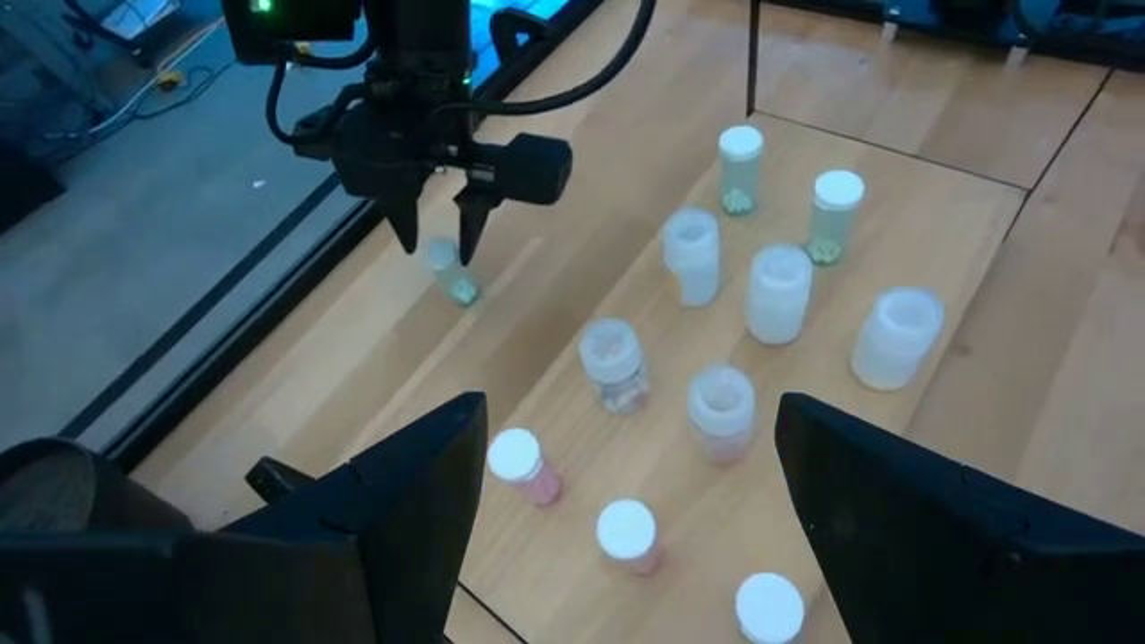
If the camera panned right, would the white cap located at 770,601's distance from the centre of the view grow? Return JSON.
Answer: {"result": "no"}
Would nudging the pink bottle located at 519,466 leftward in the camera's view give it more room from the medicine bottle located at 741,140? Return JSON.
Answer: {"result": "yes"}
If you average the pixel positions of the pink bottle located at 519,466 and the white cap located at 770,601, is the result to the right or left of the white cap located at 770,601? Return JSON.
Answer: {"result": "left"}
